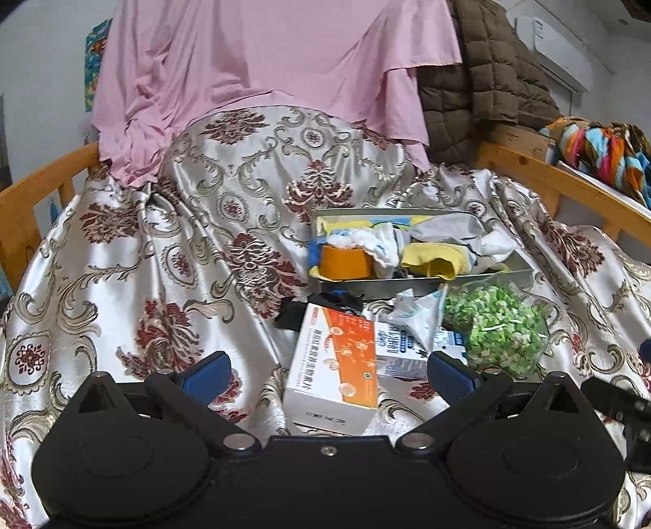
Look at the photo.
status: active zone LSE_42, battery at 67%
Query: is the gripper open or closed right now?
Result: it's open
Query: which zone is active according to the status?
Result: the active zone is LSE_42.
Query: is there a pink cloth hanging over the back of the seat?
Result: yes, there is
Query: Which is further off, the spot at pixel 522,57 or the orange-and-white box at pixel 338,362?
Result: spot at pixel 522,57
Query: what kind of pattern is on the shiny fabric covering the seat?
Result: a floral, swirling scroll pattern
